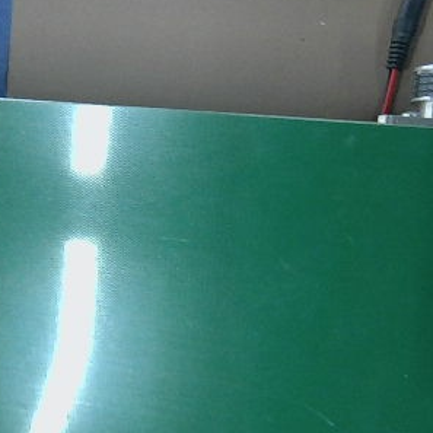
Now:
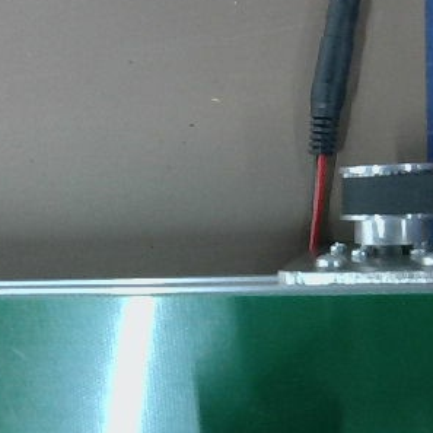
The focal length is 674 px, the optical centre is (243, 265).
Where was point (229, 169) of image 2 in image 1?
[325, 73]
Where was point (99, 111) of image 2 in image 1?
[235, 20]
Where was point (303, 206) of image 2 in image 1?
[374, 104]
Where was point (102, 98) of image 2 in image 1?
[239, 11]
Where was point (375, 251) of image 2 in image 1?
out of view
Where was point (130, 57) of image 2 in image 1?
out of view
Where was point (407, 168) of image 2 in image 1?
out of view
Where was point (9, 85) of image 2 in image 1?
out of view
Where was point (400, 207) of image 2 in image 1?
out of view
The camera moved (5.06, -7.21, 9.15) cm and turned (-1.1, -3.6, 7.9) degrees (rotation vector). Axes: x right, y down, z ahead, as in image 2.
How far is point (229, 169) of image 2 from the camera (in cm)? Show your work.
Same point in image 1: (325, 73)
Lens distortion: small
Without the rotation = (325, 73) rotated by (1.1, 3.6, -7.9) degrees = (340, 45)
Disparity in y = 45 − 169 = -124 px
Pixels from centre = 45 − 265 = -220 px
Depth = (focal length × move down − pixels from centre × move ahead) / disparity = (674 × (-7.21) − (-220) × 9.15) / (-124) = (-4859.54 − (-2013)) / (-124) = -2846.54 / (-124) = 23.0 cm
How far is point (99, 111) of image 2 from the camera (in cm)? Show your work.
Same point in image 1: (235, 20)
Lens distortion: small
Without the rotation = (235, 20) rotated by (1.1, 3.6, -7.9) degrees = (243, 6)
Disparity in x = 243 − 99 = 144 px
Pixels from centre = 243 − 243 = 0 px
Depth = (focal length × move right − pixels from centre × move ahead) / disparity = (674 × 5.06 − 0 × 9.15) / 144 = (3410.44 − 0) / 144 = 3410.44 / 144 = 23.7 cm
